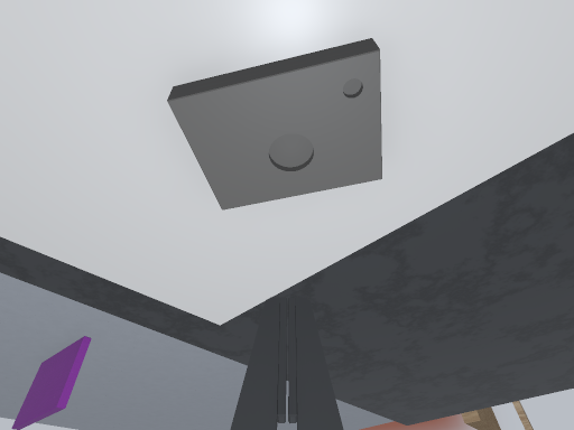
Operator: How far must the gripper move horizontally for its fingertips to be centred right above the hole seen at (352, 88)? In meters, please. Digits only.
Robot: 0.049
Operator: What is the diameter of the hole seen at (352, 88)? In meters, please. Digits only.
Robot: 0.010
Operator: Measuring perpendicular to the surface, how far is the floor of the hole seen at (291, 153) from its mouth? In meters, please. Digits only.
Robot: 0.004
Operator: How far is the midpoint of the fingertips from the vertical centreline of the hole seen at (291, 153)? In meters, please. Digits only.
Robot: 0.009
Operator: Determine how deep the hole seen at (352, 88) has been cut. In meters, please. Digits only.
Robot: 0.004
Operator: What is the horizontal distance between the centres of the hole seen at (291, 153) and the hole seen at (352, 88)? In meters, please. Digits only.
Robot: 0.048
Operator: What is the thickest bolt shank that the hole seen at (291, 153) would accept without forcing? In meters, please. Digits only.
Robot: 0.026
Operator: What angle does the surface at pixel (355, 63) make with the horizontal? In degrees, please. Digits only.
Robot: 1
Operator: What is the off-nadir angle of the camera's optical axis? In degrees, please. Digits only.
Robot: 45
